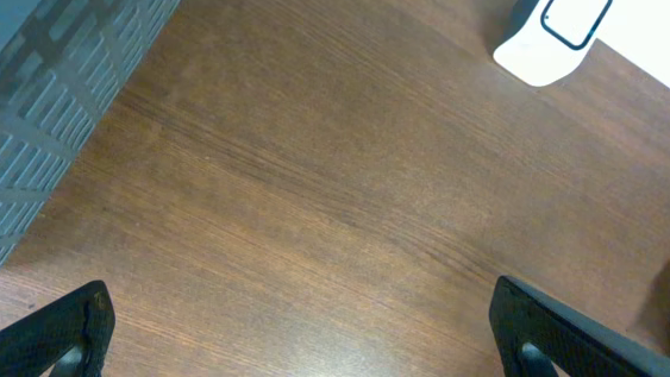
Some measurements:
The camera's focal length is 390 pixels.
<question>From the tips of the fingers, how far is it to the grey basket at pixel column 39, row 39?</question>
<answer>6.1in</answer>
